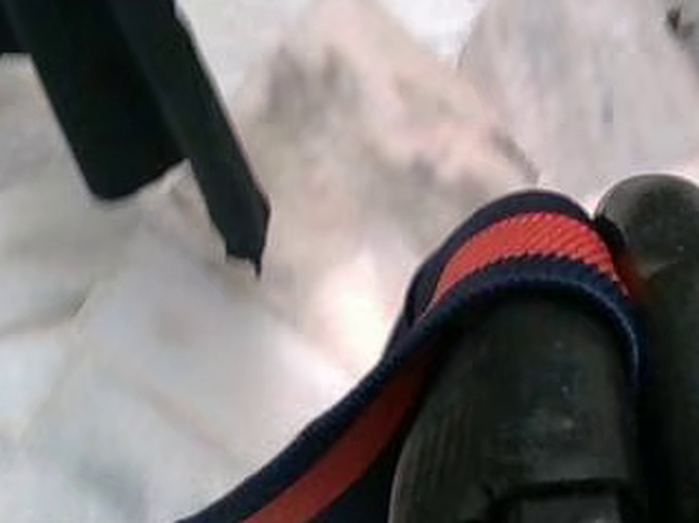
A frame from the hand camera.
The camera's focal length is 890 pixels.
[request] the camera and the surface at column 124, row 253 more than 200 cm apart?
[A] No [B] Yes
[reply] [A] No
[request] the camera and the surface at column 645, row 3 more than 50 cm apart?
[A] Yes [B] No
[reply] [A] Yes
[request] the camera and the surface at column 636, row 330 more than 4 cm apart?
[A] Yes [B] No
[reply] [A] Yes
